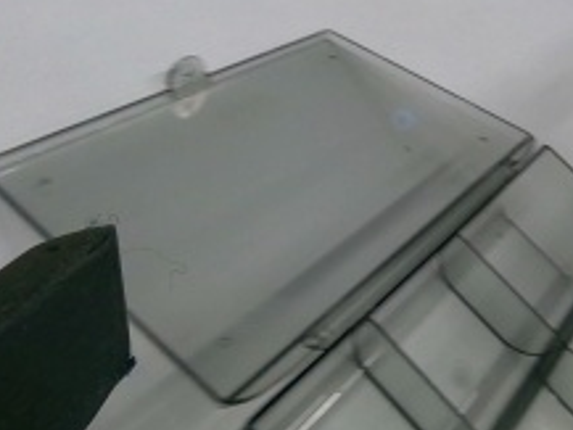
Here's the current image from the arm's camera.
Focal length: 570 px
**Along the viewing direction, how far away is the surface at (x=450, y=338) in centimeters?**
22.3

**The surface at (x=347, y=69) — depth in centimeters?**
29.3

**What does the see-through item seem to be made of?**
It seems to be made of clear plastic.

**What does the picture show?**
An open, empty-looking clear plastic case with dividers lies on a pale surface, with a dark gripper finger at the lower left.

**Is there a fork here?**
No, there is no fork in view.

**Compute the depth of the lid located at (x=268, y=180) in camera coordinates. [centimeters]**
23.9

